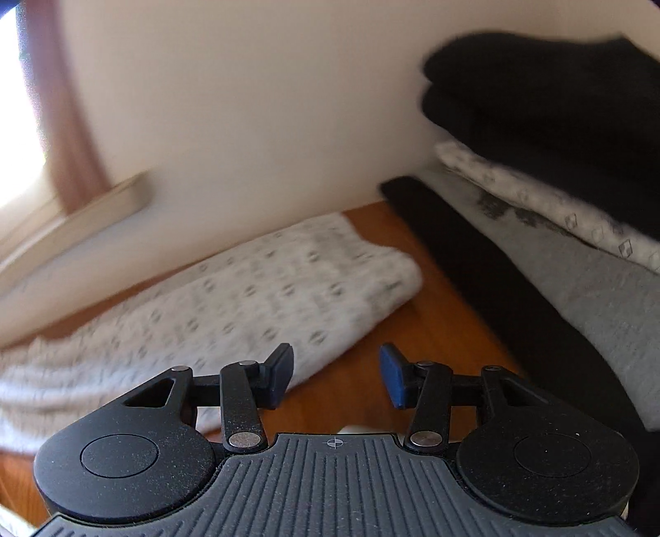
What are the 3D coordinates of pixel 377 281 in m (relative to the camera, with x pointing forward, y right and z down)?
(0.193, 0.027, 0.004)

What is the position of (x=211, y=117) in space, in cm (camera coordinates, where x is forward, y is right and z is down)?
(23.9, -11.3, -14.4)

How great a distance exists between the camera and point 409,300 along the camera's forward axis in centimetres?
20.2

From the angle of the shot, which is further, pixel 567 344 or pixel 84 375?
pixel 84 375

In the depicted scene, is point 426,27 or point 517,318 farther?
point 426,27

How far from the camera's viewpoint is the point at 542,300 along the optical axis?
0.153 meters

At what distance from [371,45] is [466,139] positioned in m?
0.131

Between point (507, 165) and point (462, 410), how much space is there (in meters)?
0.192

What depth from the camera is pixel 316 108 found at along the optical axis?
0.260m

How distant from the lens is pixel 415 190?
0.939 feet

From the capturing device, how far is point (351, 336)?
17.5cm

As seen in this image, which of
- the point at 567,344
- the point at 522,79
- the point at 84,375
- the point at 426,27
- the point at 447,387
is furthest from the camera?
the point at 426,27

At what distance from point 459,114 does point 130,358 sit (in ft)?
1.151

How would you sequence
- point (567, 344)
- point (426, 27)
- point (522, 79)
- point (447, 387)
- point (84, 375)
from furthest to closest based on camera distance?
1. point (426, 27)
2. point (84, 375)
3. point (522, 79)
4. point (567, 344)
5. point (447, 387)

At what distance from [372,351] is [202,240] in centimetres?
22.5

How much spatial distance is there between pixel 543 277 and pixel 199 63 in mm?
318

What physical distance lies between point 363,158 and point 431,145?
0.083m

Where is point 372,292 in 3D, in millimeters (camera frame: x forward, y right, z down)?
(189, 23, 11)

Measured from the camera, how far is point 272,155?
0.904ft

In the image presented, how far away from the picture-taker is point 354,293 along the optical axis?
0.191 m

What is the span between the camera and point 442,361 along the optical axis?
15.9 cm

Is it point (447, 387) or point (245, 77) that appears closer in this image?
point (447, 387)

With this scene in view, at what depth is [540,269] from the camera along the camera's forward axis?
0.530ft
